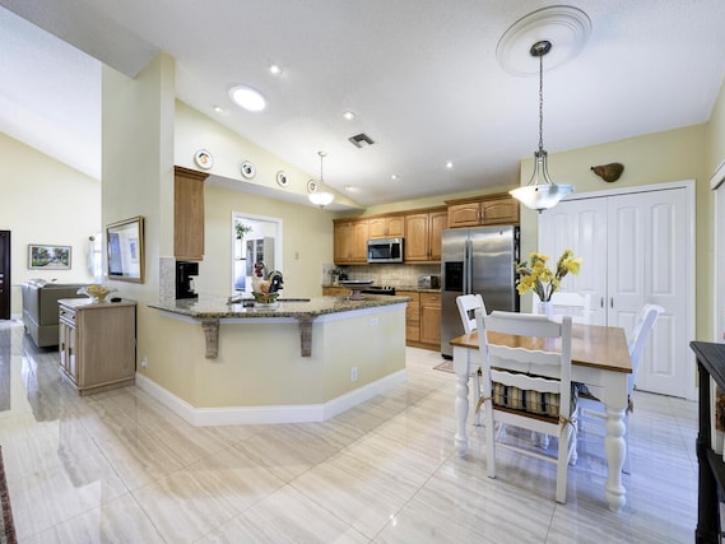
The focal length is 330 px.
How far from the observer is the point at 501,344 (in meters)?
2.06

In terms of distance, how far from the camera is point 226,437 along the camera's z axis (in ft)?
7.77

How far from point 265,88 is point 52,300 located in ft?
13.8

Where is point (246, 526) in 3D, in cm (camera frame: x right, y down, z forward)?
(-56, 122, 156)

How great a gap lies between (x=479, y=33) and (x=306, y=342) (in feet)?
8.52

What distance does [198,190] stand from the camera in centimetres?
357

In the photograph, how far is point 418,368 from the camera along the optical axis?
4129 mm

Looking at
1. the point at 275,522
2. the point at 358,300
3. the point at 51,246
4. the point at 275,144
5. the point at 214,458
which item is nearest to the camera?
the point at 275,522

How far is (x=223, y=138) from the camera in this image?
4.03 meters

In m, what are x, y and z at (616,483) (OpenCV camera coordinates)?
(1.29, 1.08, 1.72)

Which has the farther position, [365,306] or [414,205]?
[414,205]

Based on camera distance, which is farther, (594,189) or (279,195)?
(279,195)

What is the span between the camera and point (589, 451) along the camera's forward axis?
7.48 feet

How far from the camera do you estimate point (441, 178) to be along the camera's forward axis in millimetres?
4806

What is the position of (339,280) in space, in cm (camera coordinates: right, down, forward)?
(-46, 17, 645)

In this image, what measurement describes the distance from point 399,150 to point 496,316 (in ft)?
9.69

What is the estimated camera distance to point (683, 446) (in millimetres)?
2374

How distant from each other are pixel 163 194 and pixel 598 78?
386cm

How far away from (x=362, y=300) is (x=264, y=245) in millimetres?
3513

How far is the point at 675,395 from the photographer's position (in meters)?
3.28

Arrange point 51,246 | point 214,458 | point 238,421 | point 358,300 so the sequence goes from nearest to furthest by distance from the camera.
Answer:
point 214,458 < point 238,421 < point 358,300 < point 51,246

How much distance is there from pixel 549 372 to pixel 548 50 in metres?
2.22

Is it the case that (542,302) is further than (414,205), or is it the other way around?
(414,205)
